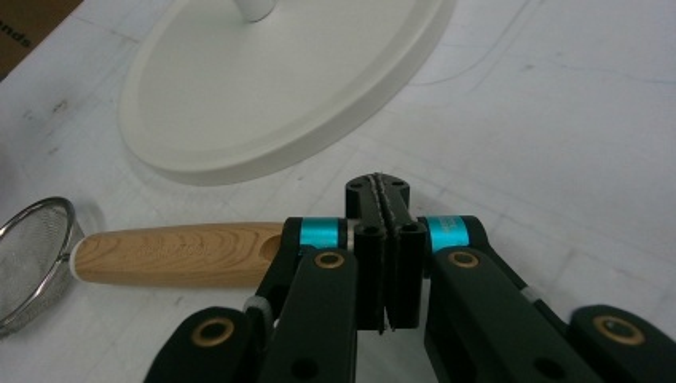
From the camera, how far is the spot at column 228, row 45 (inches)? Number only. 7.6
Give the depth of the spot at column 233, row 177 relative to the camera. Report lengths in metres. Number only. 0.150
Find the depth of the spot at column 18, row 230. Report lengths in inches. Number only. 8.2
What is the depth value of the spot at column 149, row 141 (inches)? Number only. 7.0
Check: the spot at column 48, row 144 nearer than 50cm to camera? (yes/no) Yes
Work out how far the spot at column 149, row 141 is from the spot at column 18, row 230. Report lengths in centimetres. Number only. 11.2
